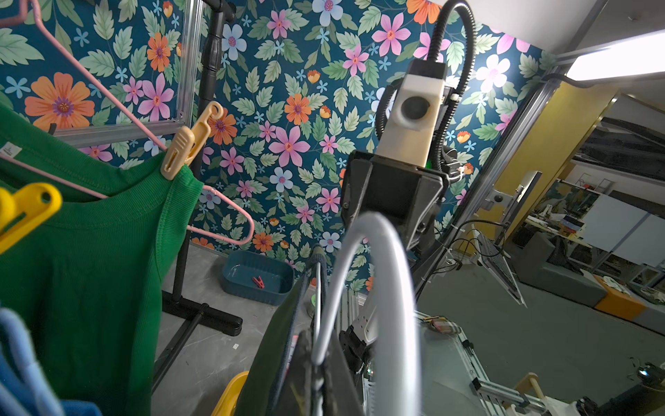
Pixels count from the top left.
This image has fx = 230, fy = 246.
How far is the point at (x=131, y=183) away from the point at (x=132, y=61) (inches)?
It's about 21.6 in.

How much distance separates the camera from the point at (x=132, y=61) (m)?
Estimated at 0.569 m.

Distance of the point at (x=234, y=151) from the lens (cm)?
Close to 85.2 cm.

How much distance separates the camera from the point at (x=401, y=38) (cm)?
Looks like 68.4 cm.

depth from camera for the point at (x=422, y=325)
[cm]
Close to 99.9 cm.

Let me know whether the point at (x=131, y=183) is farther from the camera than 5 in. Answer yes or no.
yes

